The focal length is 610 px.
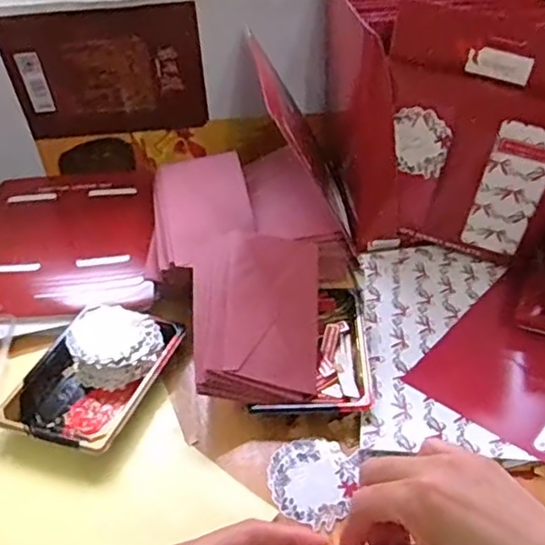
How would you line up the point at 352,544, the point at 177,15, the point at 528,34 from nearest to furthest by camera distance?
the point at 352,544 → the point at 528,34 → the point at 177,15

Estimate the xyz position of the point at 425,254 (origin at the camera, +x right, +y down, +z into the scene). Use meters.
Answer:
(0.175, -0.017, 0.700)

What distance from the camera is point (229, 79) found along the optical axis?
32.53 inches

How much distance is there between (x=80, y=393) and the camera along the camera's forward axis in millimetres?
571

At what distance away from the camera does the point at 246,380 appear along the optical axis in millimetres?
516

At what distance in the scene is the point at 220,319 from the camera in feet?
1.791

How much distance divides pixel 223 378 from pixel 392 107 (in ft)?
0.998

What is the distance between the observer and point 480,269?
0.663 m

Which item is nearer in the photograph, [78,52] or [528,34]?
[528,34]

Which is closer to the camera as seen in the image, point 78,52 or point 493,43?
point 493,43

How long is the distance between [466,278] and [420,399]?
0.613 ft

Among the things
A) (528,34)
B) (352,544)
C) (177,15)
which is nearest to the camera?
(352,544)

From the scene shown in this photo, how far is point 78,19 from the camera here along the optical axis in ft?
2.497

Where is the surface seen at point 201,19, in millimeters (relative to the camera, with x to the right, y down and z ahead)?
(-82, -293, 768)

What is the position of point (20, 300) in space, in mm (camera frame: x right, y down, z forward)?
(-262, 33, 648)

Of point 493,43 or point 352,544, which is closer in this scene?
point 352,544

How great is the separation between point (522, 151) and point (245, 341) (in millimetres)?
309

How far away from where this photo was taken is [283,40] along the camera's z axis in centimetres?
78.9

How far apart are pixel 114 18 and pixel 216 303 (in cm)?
40.5

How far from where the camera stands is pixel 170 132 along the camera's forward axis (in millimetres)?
868

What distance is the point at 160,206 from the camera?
0.666 m

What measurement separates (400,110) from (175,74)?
343 mm

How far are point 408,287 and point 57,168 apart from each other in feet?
1.691
